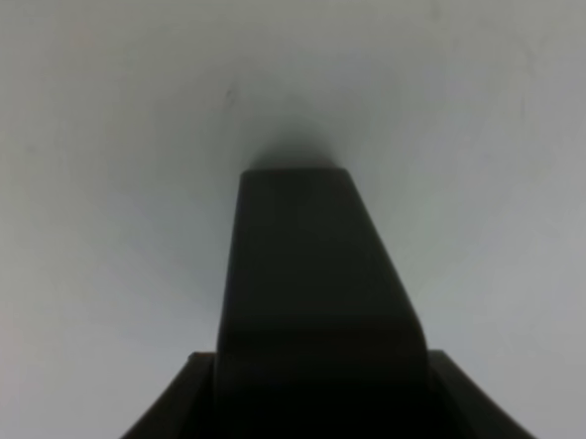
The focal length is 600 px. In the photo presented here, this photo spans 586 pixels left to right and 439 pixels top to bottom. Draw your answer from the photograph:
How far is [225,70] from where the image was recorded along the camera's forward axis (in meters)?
0.17

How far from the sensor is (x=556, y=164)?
0.19 m

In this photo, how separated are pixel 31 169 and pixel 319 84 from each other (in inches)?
3.42

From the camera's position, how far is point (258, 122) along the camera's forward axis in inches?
6.92

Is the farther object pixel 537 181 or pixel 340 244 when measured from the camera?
pixel 537 181

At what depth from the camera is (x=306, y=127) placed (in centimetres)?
17.7

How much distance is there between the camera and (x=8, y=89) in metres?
0.17

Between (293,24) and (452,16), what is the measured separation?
0.145ft

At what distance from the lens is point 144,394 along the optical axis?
211mm

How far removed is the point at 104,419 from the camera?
0.702 ft

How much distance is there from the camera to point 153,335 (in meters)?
0.20

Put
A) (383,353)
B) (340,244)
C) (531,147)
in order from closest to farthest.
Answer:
(383,353) → (340,244) → (531,147)

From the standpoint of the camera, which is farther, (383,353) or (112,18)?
(112,18)

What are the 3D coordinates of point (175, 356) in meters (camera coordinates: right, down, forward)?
(-0.040, 0.047, 0.206)

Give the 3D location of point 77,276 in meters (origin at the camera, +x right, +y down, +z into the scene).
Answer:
(-0.068, 0.018, 0.191)

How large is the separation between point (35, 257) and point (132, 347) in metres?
0.04

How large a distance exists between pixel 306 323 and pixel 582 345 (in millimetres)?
159

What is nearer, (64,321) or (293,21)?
(293,21)

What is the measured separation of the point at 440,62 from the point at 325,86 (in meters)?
0.03

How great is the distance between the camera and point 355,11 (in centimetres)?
16.6

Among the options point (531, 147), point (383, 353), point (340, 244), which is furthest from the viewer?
point (531, 147)

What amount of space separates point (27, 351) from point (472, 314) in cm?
15.0

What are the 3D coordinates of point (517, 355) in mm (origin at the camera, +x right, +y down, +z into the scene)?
(81, 49, 217)
